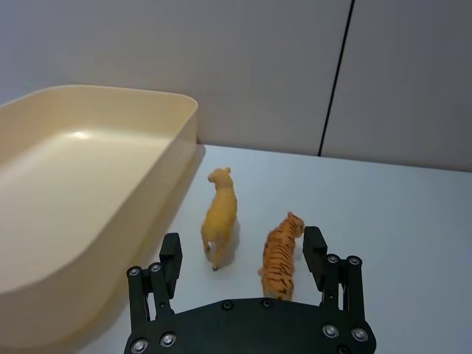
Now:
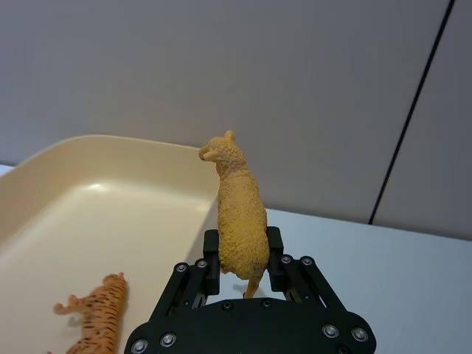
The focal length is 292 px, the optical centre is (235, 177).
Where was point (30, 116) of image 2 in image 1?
[12, 69]
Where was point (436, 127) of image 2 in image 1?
[359, 63]
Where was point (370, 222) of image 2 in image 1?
[319, 154]
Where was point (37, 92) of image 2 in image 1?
[20, 44]
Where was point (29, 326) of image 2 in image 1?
[26, 226]
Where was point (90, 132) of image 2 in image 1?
[71, 83]
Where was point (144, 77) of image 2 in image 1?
[122, 27]
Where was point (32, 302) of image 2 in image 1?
[26, 211]
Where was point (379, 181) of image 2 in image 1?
[321, 115]
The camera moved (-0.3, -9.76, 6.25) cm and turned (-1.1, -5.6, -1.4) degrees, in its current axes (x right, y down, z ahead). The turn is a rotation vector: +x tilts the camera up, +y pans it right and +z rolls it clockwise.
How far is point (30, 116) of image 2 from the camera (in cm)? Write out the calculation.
In image 1: (12, 69)
Lens distortion: small
Corrected for the turn = (12, 69) rotated by (1.1, 5.6, 1.4) degrees = (55, 65)
Shift in y = 65 - 116 = -51 px
Pixels from centre = 65 - 177 = -112 px
Depth = (focal length * move down - pixels from centre * move ahead) / shift = (292 * (-9.76) - (-112) * 6.25) / (-51) = (-2849.92 - (-700)) / (-51) = -2149.92 / (-51) = 42.2 cm
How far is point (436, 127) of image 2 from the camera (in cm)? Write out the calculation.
In image 1: (359, 63)
Lens distortion: small
Corrected for the turn = (359, 63) rotated by (1.1, 5.6, 1.4) degrees = (398, 54)
Shift in y = 54 - 127 = -73 px
Pixels from centre = 54 - 177 = -123 px
Depth = (focal length * move down - pixels from centre * move ahead) / shift = (292 * (-9.76) - (-123) * 6.25) / (-73) = (-2849.92 - (-768.75)) / (-73) = -2081.17 / (-73) = 28.5 cm
